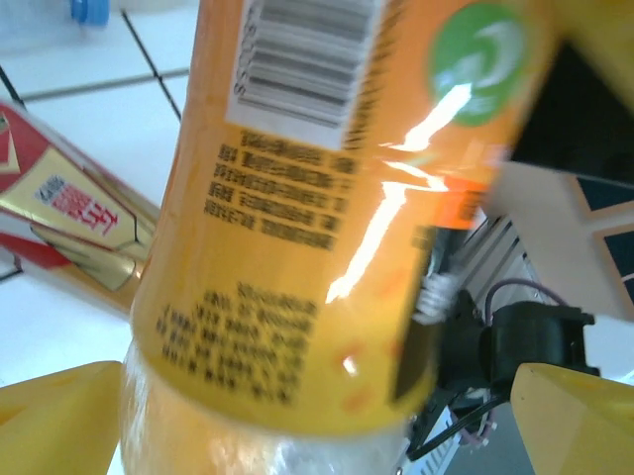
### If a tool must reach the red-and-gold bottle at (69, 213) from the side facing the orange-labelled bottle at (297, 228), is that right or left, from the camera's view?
right

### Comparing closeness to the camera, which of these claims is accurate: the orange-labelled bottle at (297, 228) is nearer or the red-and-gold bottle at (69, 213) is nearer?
the orange-labelled bottle is nearer

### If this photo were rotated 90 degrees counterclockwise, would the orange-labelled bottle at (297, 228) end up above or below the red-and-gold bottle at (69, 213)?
above

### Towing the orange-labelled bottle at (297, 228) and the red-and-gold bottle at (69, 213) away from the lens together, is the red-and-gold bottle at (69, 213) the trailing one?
no

